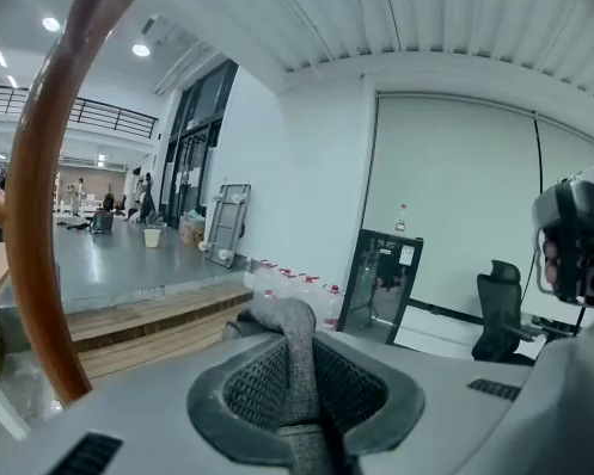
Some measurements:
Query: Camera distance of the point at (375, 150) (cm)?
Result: 169.4
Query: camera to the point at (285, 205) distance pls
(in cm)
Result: 201.8
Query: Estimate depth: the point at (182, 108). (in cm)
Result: 445.3
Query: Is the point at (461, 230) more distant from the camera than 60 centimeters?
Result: Yes
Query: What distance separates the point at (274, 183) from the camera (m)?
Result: 2.103
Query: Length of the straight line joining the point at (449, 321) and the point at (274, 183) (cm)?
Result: 239.5
